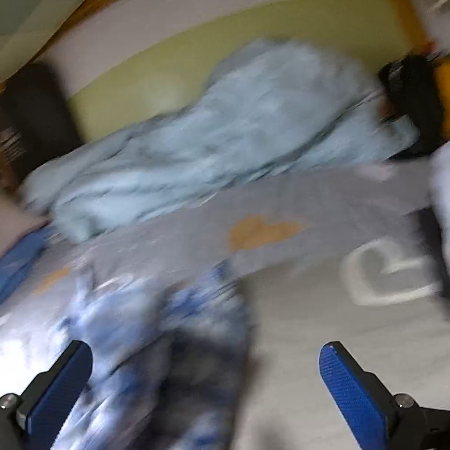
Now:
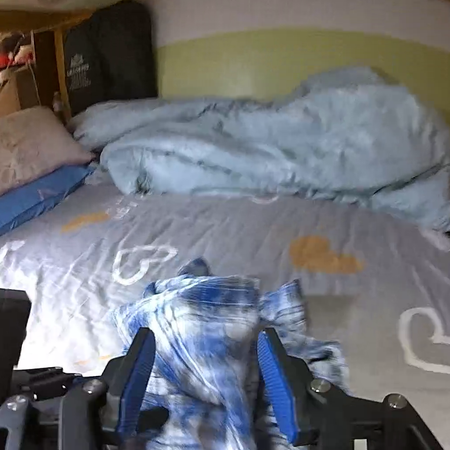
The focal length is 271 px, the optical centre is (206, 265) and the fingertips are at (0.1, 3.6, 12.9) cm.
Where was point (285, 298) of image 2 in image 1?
[211, 285]
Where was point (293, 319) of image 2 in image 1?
[219, 301]
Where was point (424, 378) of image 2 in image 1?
[386, 312]
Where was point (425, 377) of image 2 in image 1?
[388, 310]
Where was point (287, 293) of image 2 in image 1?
[212, 280]
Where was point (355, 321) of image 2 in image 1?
[300, 282]
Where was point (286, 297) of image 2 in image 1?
[212, 284]
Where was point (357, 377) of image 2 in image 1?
[308, 336]
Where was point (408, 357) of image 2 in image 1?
[361, 297]
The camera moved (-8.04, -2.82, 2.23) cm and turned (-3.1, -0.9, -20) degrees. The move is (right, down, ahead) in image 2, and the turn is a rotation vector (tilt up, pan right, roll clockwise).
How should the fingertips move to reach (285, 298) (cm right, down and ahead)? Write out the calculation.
Same point in image 1: (211, 285)
Lens distortion: small
With the camera's turn undone = (211, 285) rotated by (3.1, 0.9, 20) degrees = (211, 272)
Shift in x = 211 - 285 = -74 px
Pixels from centre = 211 - 206 = 5 px
Depth = (focal length * move right - pixels from centre * move ahead) / shift = (271 * (-8.04) - 5 * 2.23) / (-74) = (-2178.84 - 11.15) / (-74) = -2189.99 / (-74) = 29.6 cm
Right of the camera ~ 8.9 cm
Down from the camera ~ 3.8 cm
Offset = (right, down, depth) - fingertips = (8.9, 3.8, 29.6) - (0.1, 3.6, 12.9) = (8.8, 0.2, 16.7) cm
Is that point where the fingertips would close? no
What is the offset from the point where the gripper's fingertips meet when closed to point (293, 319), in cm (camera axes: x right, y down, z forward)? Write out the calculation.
Same point in image 1: (219, 301)
Lens distortion: small
With the camera's turn undone = (219, 301) rotated by (3.1, 0.9, 20) degrees = (213, 289)
Shift in x = 213 - 293 = -80 px
Pixels from centre = 213 - 206 = 7 px
Depth = (focal length * move right - pixels from centre * move ahead) / shift = (271 * (-8.04) - 7 * 2.23) / (-80) = (-2178.84 - 15.61) / (-80) = -2194.45 / (-80) = 27.4 cm
Right of the camera ~ 9.3 cm
Down from the camera ~ 5.8 cm
Offset = (right, down, depth) - fingertips = (9.3, 5.8, 27.4) - (0.1, 3.6, 12.9) = (9.2, 2.2, 14.5) cm
Is that point where the fingertips would close? no
